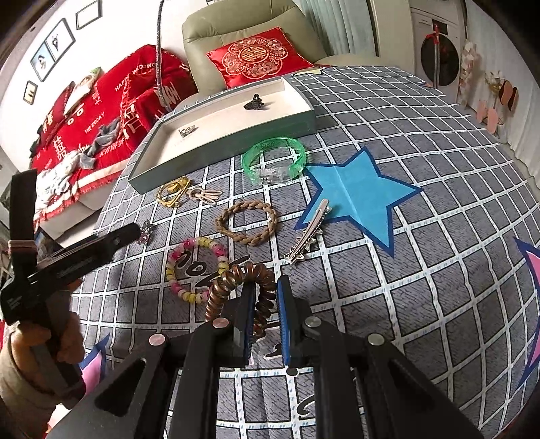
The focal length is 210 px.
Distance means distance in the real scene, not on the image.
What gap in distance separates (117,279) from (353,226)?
275mm

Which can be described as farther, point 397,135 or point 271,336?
point 397,135

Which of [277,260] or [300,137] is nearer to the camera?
[277,260]

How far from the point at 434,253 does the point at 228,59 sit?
107.8cm

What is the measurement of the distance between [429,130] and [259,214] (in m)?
0.275

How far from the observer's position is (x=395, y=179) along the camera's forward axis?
17.9 centimetres

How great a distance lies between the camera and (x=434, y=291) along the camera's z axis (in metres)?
0.114

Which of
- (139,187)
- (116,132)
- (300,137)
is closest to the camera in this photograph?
(300,137)

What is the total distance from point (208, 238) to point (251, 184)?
77 millimetres

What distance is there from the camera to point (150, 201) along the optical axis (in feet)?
0.894

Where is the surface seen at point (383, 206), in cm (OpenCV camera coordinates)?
(10.9, -2.2, 16.7)

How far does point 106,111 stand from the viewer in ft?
3.632

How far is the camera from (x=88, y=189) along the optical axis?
1.008 m

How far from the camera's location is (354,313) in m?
0.128

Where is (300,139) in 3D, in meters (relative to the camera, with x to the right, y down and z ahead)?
(0.047, -0.118, 0.250)

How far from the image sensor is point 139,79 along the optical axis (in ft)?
2.512

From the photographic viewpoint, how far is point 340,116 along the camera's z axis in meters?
0.262

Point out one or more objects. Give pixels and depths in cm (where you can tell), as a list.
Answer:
- brown spiral hair tie [233, 287]
- shallow white-lined grey tray [203, 149]: 24.8 cm
- silver clip [186, 130]: 35.5 cm
- red sofa throw [111, 101]: 106.8 cm
